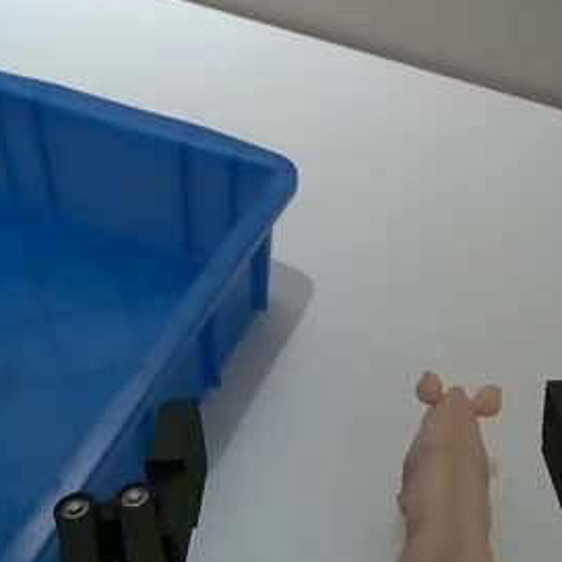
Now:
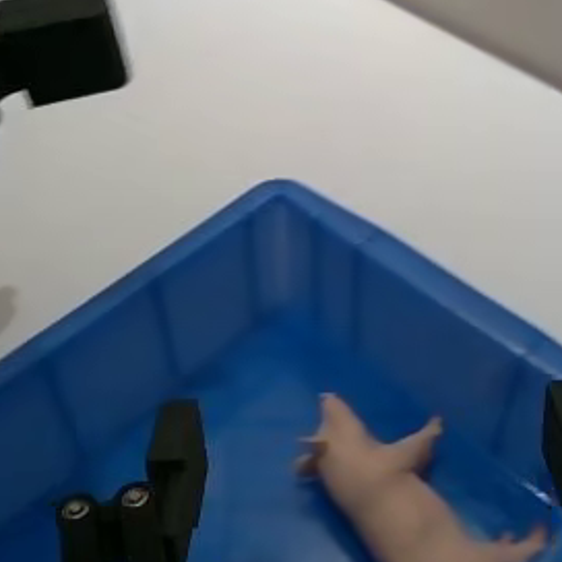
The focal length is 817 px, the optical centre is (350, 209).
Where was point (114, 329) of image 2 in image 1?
out of view
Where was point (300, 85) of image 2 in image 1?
out of view
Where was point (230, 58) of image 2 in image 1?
out of view
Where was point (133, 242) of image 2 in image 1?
out of view
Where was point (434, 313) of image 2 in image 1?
[110, 136]
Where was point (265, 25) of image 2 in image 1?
out of view
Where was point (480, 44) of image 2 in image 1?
out of view
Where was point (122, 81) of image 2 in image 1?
out of view
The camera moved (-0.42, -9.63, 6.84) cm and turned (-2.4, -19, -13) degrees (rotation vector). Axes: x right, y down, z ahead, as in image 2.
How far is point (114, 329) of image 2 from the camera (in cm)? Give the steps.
Same point in image 1: out of view, so can't triangulate
Depth by eye ≈ 29.7 cm
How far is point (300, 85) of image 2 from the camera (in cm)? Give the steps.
Same point in image 1: out of view, so can't triangulate
Depth by eye ≈ 50.9 cm
